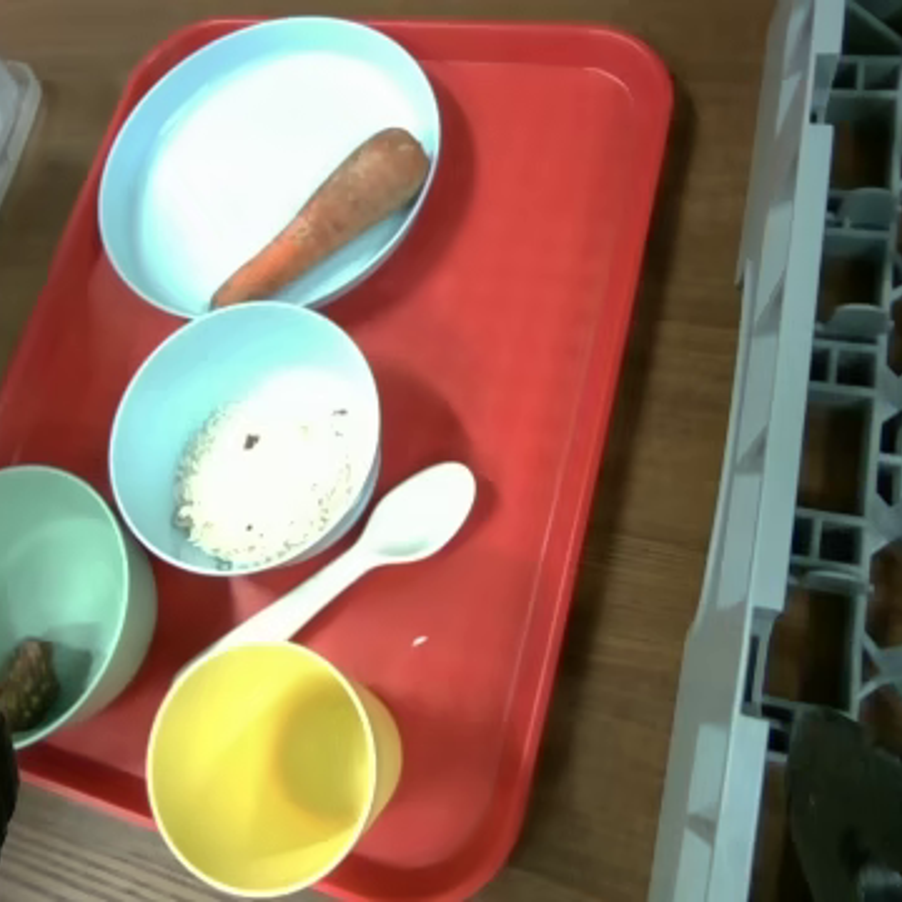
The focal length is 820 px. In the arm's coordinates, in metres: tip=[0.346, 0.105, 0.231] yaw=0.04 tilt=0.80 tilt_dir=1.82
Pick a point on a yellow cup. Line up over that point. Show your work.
Yellow cup: pixel (276, 747)
Where the gripper would land: (526, 745)
Error right in the image ≈ -0.099 m
Error up in the image ≈ -0.001 m
Image right, in the arm's axes = (cos(yaw), sin(yaw)) = (cos(0.04), sin(0.04)) = (0.999, 0.040)
Image up, in the arm's axes = (-sin(yaw), cos(yaw)) = (-0.040, 0.999)
Move = error right * image right + error up * image up = -0.099 * (0.999, 0.040) + (-0.001) * (-0.040, 0.999) = (-0.099, -0.005) m
Goal = tip + move = (0.346, 0.105) + (-0.099, -0.005) = (0.247, 0.100) m
Length of the move = sqrt((-0.099)^2 + (-0.005)^2) = 0.099 m
Lined up to begin with (within 0.02 m)? 0.099 >= 0.02, so no
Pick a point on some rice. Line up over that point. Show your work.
Rice: pixel (271, 467)
Where the gripper would land: (526, 745)
Error right in the image ≈ -0.106 m
Error up in the image ≈ 0.116 m
Image right, in the arm's axes = (cos(yaw), sin(yaw)) = (cos(0.04), sin(0.04)) = (0.999, 0.040)
Image up, in the arm's axes = (-sin(yaw), cos(yaw)) = (-0.040, 0.999)
Move = error right * image right + error up * image up = -0.106 * (0.999, 0.040) + 0.116 * (-0.040, 0.999) = (-0.111, 0.112) m
Goal = tip + move = (0.346, 0.105) + (-0.111, 0.112) = (0.235, 0.217) m
Length of the move = sqrt((-0.111)^2 + 0.112^2) = 0.158 m
Lined up to begin with (within 0.02 m)? 0.158 >= 0.02, so no
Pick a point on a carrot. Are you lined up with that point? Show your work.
Carrot: pixel (377, 179)
Where the gripper would land: (526, 745)
Error right in the image ≈ -0.057 m
Error up in the image ≈ 0.250 m
Image right, in the arm's axes = (cos(yaw), sin(yaw)) = (cos(0.04), sin(0.04)) = (0.999, 0.040)
Image up, in the arm's axes = (-sin(yaw), cos(yaw)) = (-0.040, 0.999)
Move = error right * image right + error up * image up = -0.057 * (0.999, 0.040) + 0.250 * (-0.040, 0.999) = (-0.067, 0.247) m
Goal = tip + move = (0.346, 0.105) + (-0.067, 0.247) = (0.279, 0.352) m
Length of the move = sqrt((-0.067)^2 + 0.247^2) = 0.256 m
Lined up (within 0.02 m)? 0.256 >= 0.02, so no
